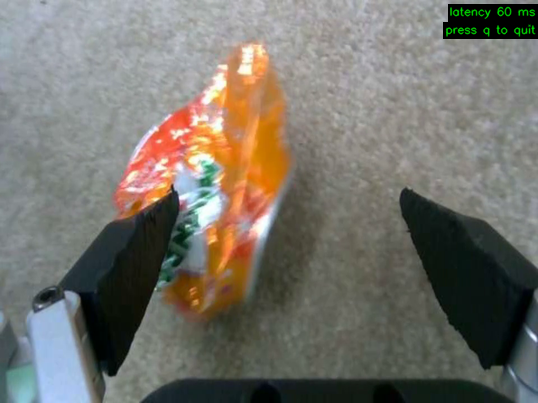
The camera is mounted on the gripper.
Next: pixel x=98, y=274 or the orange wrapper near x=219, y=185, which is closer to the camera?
pixel x=98, y=274
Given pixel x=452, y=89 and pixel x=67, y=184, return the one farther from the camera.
pixel x=67, y=184
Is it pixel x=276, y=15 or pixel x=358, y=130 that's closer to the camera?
pixel x=358, y=130
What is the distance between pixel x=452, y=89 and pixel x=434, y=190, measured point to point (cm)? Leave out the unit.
4.9
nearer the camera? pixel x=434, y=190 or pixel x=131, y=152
pixel x=434, y=190
